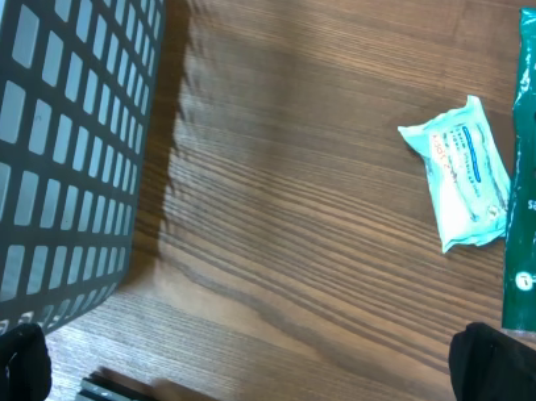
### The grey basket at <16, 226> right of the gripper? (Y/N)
N

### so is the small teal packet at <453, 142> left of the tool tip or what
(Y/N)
N

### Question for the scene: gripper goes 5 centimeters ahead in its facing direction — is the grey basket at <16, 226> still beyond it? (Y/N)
Y

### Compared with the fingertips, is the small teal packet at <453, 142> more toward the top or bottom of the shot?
top

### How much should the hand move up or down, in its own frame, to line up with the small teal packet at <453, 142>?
down: 4.7 centimeters

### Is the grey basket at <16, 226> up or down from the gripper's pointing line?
down

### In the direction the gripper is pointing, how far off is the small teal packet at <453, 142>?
~27.5 centimeters

